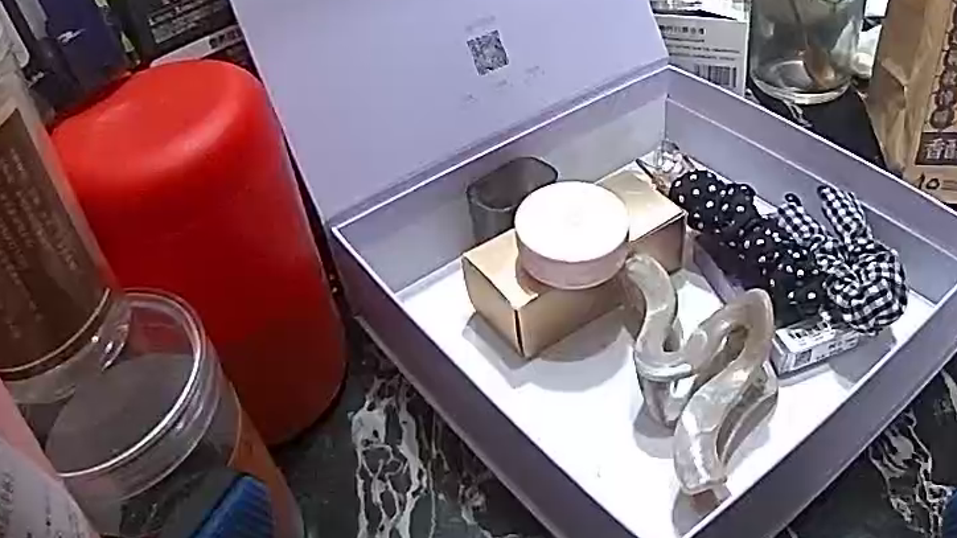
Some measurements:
Input: What width must the gripper clear to close on the pink round compact?
Output: 0.048 m
Input: Tell me the distance between the beige box at (526, 315) and the pink round compact at (571, 225).
Output: 0.043 m
Input: depth from camera for the red canister
Output: 0.249 m
